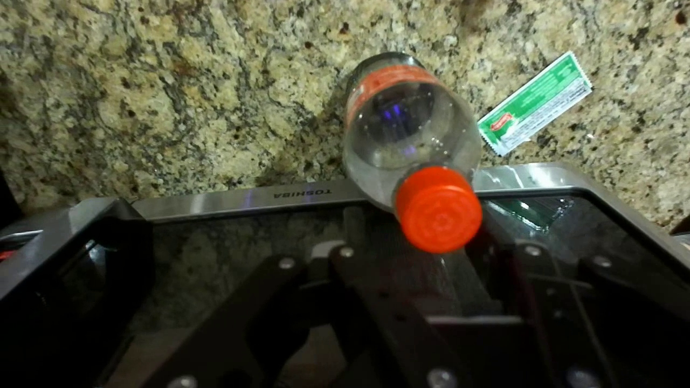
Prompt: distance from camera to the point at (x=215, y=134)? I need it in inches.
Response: The depth is 14.2 in.

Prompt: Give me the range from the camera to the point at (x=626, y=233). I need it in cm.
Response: 25.0 cm.

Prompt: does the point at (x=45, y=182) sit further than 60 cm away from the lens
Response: No

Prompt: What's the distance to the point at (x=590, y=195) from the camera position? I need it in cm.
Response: Looks like 28.6 cm.

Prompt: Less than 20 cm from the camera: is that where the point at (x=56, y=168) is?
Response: No

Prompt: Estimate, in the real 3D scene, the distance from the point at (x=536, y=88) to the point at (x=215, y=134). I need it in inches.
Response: 11.2 in or so.

